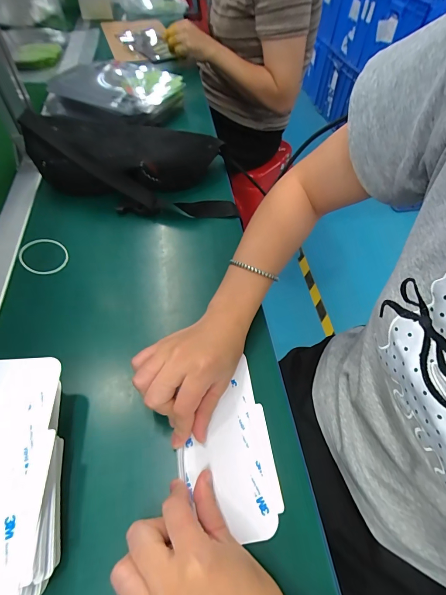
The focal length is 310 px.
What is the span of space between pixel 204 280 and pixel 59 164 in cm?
25.8

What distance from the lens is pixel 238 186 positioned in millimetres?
944

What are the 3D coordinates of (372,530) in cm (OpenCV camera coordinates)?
(15.8, 24.6, 32.7)

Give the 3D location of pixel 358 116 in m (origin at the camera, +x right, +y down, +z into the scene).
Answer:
(0.117, -0.156, 0.267)

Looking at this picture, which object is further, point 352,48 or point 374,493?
point 352,48

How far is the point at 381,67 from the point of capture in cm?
25.1

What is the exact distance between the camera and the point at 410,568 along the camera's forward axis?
0.316 m

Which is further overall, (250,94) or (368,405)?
(250,94)

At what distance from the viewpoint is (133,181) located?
429mm

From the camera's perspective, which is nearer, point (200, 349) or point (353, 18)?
point (200, 349)

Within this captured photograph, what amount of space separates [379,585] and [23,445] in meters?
0.393

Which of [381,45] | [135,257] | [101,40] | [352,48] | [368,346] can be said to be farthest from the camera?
[352,48]

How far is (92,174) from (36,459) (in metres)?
0.347

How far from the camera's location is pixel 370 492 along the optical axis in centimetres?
33.2

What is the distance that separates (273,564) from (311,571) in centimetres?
2.8

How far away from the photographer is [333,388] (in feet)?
1.319

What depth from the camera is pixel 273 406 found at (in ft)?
0.995

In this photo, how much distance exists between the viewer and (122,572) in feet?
0.634

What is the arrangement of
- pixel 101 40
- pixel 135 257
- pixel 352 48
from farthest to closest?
pixel 352 48 > pixel 101 40 > pixel 135 257

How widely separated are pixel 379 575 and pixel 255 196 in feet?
2.972

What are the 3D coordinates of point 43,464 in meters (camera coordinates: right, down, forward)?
(-0.129, 0.120, 0.223)

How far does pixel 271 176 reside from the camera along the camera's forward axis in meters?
1.001

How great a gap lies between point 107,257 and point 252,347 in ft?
0.737
